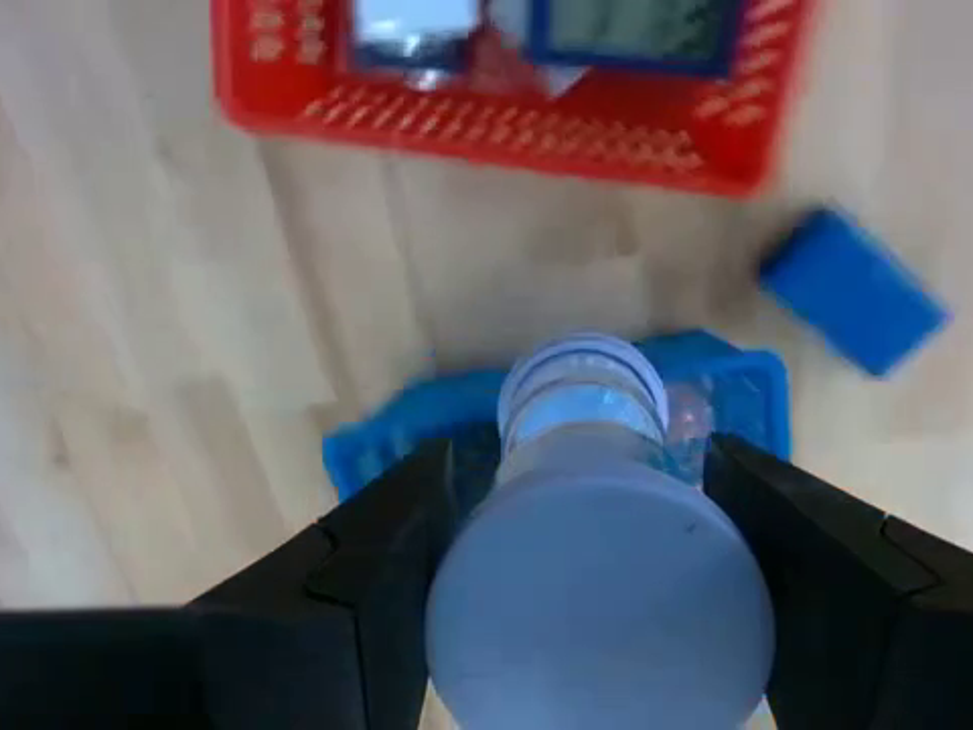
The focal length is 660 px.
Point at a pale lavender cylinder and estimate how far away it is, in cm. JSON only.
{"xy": [592, 548], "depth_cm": 7.9}
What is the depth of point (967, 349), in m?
0.259
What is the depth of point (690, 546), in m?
0.076
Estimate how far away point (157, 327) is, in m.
0.270
